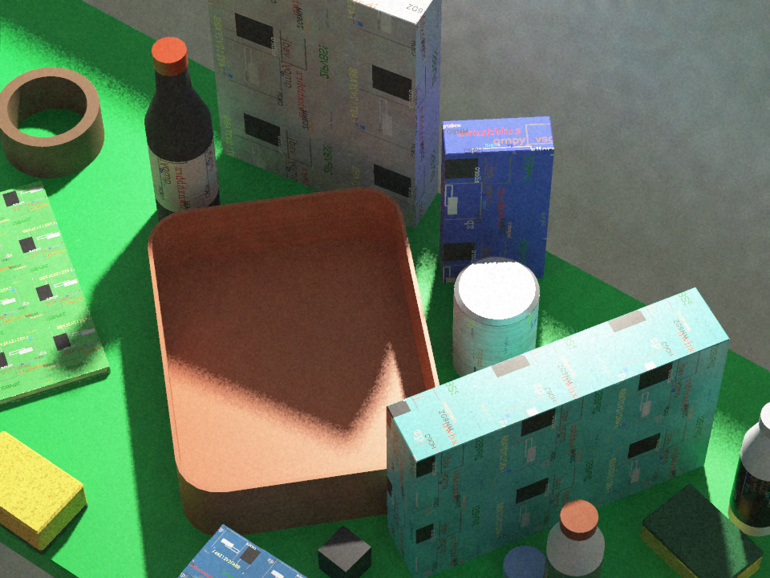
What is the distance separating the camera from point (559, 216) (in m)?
2.430

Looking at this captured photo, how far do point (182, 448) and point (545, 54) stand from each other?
567 mm

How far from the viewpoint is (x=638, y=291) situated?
2439 millimetres

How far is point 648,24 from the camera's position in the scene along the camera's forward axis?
6.958 feet

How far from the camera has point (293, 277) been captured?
2.090 m

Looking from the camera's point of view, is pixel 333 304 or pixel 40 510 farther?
pixel 333 304

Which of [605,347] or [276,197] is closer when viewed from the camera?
[605,347]

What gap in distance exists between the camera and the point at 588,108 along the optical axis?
7.437 feet

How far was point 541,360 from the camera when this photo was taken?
1804 millimetres

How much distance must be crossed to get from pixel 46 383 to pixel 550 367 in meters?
0.484

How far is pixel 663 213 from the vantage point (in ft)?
7.593

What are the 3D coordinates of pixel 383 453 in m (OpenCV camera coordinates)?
(-0.001, 0.144, 1.978)

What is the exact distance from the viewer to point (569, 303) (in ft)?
6.807

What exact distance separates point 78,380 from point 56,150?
23.9cm

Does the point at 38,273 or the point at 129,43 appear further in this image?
the point at 129,43

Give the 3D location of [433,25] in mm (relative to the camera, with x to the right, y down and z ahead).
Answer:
(42, -226, 1941)

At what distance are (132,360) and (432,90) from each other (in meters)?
0.363
